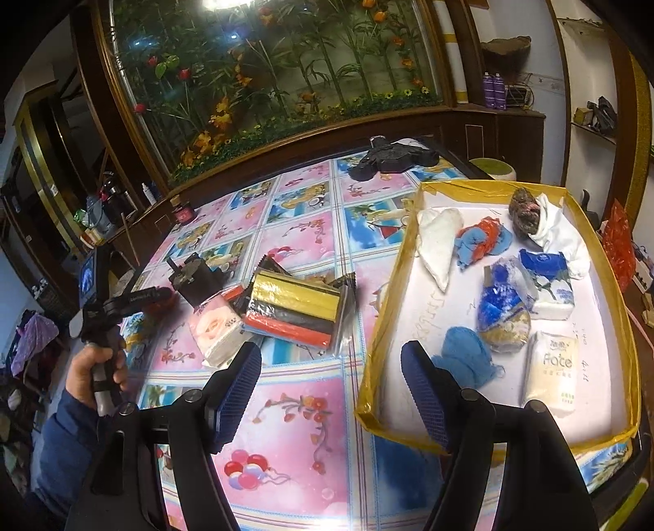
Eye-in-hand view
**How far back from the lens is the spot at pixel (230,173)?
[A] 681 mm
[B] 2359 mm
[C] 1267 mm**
[C] 1267 mm

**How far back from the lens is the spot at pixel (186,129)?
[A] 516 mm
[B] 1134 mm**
[B] 1134 mm

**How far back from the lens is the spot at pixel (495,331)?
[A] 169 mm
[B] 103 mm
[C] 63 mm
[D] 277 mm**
[A] 169 mm

